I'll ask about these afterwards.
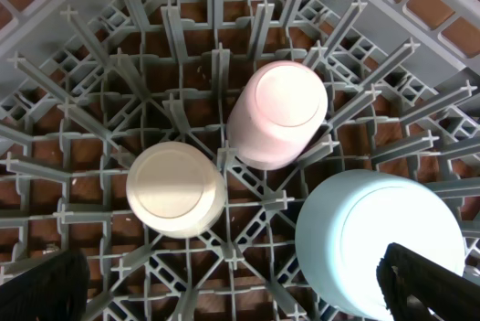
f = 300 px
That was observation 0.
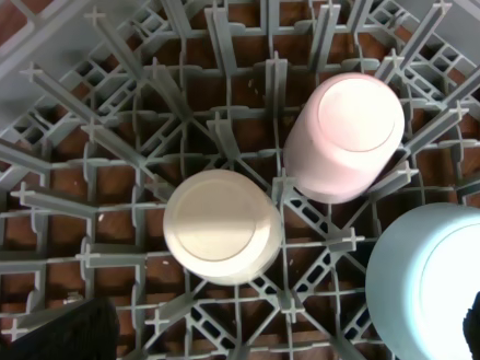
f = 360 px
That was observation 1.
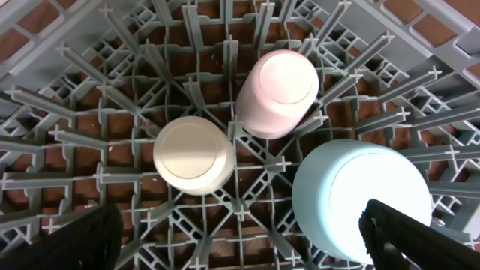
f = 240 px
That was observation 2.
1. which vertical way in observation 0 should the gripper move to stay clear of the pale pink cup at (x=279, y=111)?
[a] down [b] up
a
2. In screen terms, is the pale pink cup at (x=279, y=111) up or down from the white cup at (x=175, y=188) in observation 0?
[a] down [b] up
b
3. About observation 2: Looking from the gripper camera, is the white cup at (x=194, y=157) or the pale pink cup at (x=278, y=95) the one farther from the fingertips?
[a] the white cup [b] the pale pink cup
b
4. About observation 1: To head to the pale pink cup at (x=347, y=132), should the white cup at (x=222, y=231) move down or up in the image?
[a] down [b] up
b
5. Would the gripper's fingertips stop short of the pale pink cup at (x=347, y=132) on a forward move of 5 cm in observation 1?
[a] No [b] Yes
b
